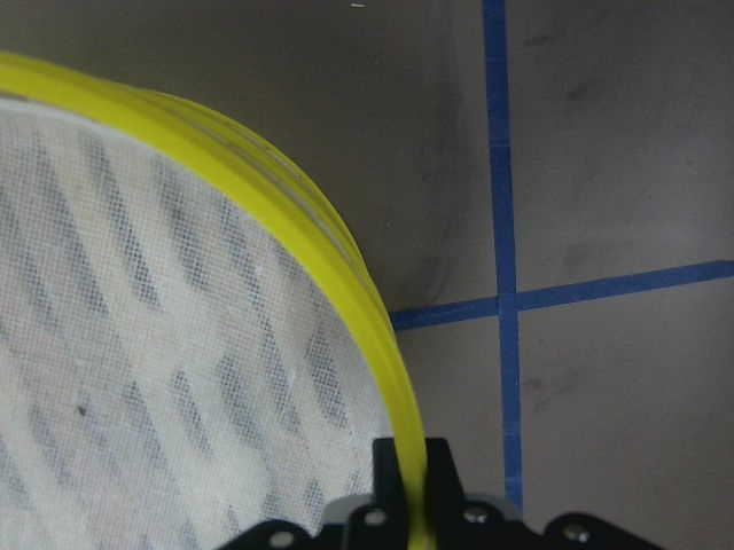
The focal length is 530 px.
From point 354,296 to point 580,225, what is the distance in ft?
0.571

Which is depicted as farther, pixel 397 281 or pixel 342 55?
pixel 397 281

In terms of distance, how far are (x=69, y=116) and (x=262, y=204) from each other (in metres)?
0.062

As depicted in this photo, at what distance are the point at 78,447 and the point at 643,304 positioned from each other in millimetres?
258

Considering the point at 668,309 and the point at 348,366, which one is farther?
the point at 668,309

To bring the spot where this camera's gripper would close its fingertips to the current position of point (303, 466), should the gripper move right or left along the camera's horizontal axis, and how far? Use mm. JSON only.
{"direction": "left", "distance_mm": 33}

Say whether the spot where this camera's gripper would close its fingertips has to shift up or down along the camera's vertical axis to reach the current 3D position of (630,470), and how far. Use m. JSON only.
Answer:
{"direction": "down", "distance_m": 0.053}

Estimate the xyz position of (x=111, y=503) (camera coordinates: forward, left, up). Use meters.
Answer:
(0.170, 0.084, -0.075)

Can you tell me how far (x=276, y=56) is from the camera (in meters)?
0.217

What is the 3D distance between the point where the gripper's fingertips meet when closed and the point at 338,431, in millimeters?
25

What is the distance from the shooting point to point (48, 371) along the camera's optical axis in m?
0.157

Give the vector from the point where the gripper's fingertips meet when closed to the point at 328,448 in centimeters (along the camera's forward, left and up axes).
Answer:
(0.8, 2.5, 0.4)

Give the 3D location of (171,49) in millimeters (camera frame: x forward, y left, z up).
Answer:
(211, 81, 89)

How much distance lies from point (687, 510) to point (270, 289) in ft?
1.002

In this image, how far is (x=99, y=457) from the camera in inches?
6.52

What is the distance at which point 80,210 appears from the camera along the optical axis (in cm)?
14.3

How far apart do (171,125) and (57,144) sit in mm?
50

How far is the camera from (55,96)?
0.350 feet

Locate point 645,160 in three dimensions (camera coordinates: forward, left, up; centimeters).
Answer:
(25.2, -12.9, 5.3)

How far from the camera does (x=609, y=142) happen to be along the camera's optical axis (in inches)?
9.72

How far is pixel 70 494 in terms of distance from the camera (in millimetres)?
168

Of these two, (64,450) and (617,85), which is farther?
(617,85)

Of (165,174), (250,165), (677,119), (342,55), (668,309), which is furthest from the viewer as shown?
(668,309)

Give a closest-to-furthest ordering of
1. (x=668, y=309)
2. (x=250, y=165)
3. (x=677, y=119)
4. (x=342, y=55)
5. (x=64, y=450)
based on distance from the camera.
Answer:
(x=250, y=165) → (x=64, y=450) → (x=342, y=55) → (x=677, y=119) → (x=668, y=309)

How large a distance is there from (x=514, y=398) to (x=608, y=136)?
137 millimetres

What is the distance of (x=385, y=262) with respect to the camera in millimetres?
248

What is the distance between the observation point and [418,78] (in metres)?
0.227
